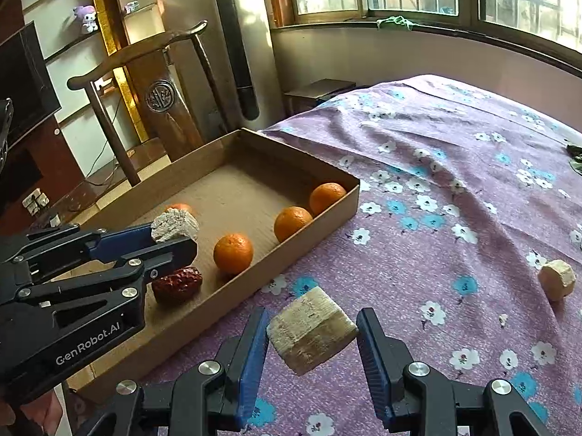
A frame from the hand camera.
[INFO] true width of the blocky wedge: 1.2 inches
[INFO] range the table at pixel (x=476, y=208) to the blocky wedge at pixel (x=309, y=335): 9.1 inches
